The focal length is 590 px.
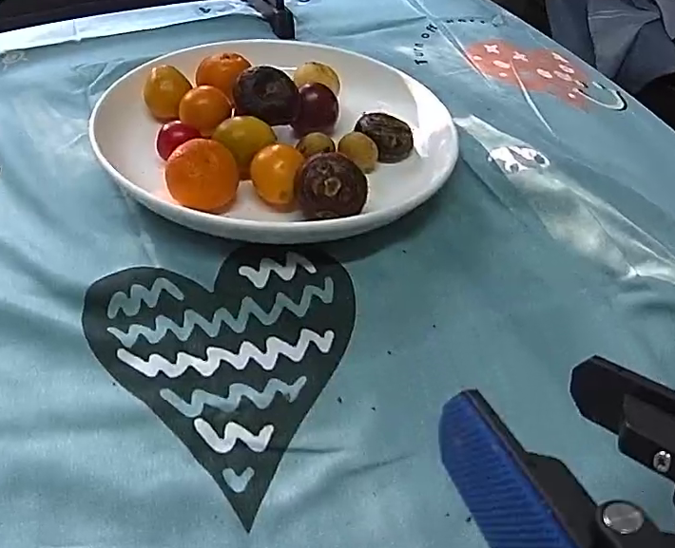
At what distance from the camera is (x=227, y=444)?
0.25 m

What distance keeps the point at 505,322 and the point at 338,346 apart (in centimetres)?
9.6

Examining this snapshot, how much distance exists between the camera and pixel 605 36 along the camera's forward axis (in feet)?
3.34

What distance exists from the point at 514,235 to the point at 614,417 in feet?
0.81

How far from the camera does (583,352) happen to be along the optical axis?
12.09 inches

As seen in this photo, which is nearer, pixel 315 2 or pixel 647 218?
pixel 647 218

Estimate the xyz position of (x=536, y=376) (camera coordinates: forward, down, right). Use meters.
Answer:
(0.294, 0.054, 0.107)

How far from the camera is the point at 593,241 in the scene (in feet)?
1.19

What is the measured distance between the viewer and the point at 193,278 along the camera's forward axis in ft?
1.04

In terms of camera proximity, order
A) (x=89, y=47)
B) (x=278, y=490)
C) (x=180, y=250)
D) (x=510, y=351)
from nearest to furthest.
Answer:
1. (x=278, y=490)
2. (x=510, y=351)
3. (x=180, y=250)
4. (x=89, y=47)

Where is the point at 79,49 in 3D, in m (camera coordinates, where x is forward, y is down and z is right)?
(0.504, -0.222, -0.248)

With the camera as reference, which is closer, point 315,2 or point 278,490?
point 278,490

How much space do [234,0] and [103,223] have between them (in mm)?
444

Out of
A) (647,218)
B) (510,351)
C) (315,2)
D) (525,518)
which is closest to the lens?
(525,518)

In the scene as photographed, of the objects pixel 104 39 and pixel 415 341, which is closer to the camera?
pixel 415 341

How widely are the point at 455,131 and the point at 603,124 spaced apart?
7.44 inches

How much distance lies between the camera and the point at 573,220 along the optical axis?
1.221 feet

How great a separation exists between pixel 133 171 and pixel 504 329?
0.828 ft

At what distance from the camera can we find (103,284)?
0.30 m

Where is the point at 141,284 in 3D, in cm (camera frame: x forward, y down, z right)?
(30.4, 0.6, -10.6)

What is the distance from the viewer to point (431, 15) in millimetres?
616

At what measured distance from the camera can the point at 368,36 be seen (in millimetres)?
573

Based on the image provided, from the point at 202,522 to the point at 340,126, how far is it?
1.022 feet
